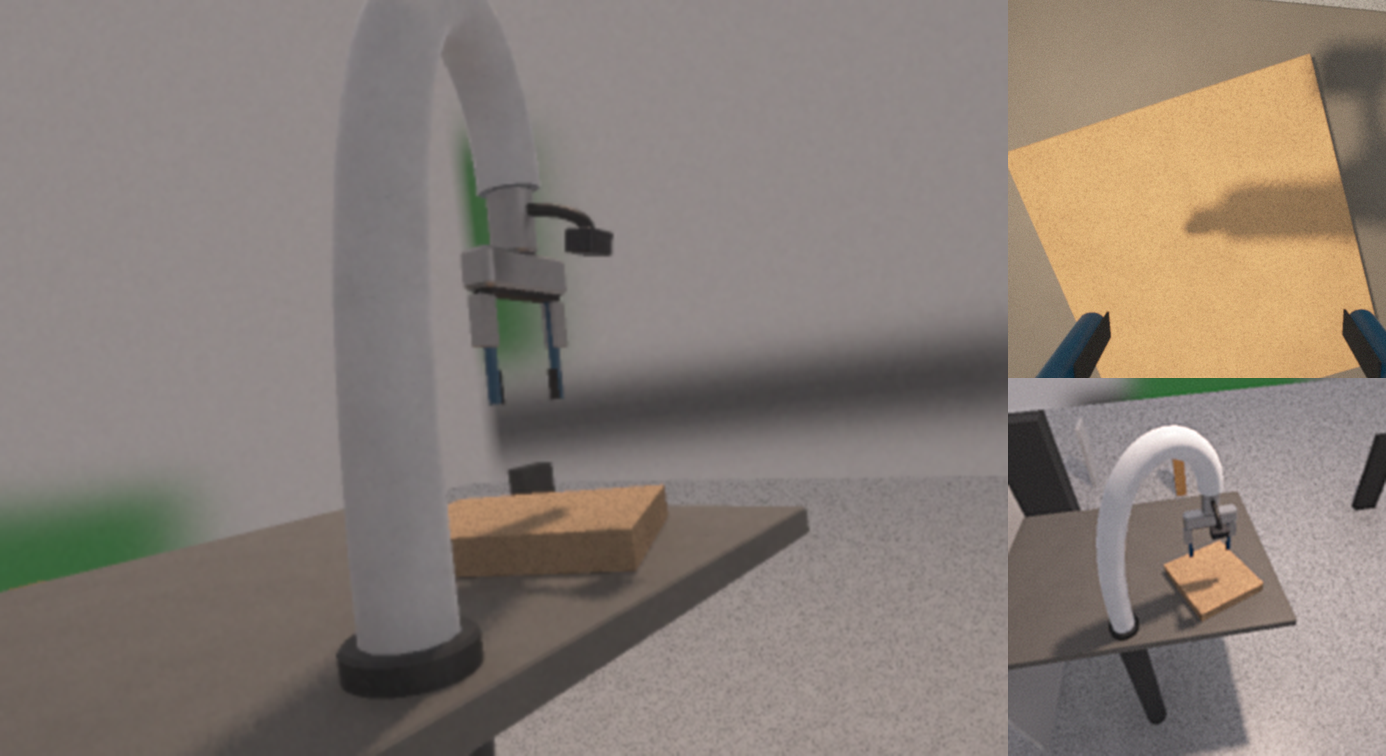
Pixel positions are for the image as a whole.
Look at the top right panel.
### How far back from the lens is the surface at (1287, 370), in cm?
It's 27.7cm away.

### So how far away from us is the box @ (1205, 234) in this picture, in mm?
Looks like 257mm.

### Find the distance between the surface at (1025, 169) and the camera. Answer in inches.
10.0in.

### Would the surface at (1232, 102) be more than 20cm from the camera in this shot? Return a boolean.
True

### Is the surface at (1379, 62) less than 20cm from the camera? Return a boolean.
False

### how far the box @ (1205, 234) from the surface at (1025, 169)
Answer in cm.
Straight line: 13.9cm.

